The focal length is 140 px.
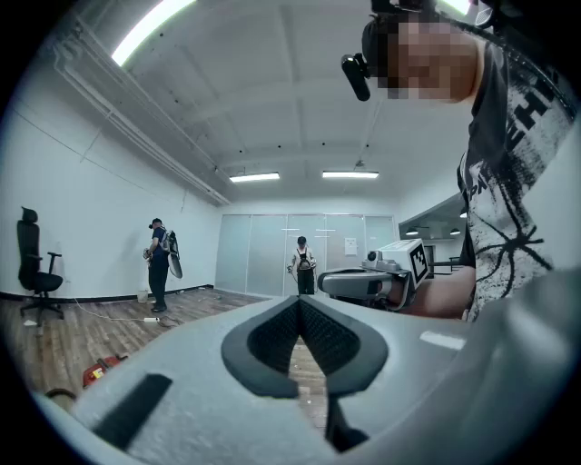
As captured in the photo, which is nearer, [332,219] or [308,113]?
[308,113]

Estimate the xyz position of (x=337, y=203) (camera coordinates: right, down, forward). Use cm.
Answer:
(130.0, -82.2, 401.7)

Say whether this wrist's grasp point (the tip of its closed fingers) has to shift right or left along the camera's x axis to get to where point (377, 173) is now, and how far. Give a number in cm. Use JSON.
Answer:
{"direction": "right", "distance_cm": 178.2}

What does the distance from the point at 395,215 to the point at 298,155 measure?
338.1 cm

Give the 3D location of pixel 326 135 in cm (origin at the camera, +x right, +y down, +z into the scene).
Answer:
(76.3, -228.2, 285.3)

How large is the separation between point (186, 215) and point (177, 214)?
312 millimetres

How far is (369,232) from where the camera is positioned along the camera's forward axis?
3.682 meters

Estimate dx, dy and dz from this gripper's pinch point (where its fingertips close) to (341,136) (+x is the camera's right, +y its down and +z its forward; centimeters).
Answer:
(112.8, -232.2, 270.7)

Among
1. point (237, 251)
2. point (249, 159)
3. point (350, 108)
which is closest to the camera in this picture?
point (350, 108)

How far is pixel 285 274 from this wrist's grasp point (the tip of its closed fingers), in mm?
3840

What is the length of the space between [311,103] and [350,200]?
280.1 centimetres

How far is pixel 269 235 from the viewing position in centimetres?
407.8

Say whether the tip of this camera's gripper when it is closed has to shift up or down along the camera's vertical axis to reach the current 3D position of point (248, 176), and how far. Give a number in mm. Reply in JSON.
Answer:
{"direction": "up", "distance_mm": 1347}

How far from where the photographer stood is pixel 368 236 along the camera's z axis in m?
3.663

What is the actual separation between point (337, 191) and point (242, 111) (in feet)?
10.901

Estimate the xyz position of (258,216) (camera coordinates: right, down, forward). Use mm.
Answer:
(-1156, -457, 4276)

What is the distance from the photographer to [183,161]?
274.9 cm

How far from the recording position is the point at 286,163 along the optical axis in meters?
3.741

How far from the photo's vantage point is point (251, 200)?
14.587ft

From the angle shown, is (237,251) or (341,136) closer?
(341,136)

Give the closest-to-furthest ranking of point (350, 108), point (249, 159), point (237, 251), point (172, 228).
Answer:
point (350, 108), point (172, 228), point (249, 159), point (237, 251)

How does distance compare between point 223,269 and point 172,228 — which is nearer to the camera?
point 172,228

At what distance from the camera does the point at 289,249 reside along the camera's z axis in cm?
390.7

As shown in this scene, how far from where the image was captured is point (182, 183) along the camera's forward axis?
2945 mm

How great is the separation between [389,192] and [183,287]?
674.5cm

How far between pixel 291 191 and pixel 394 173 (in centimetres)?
331.4

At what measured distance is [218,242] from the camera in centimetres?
429.4
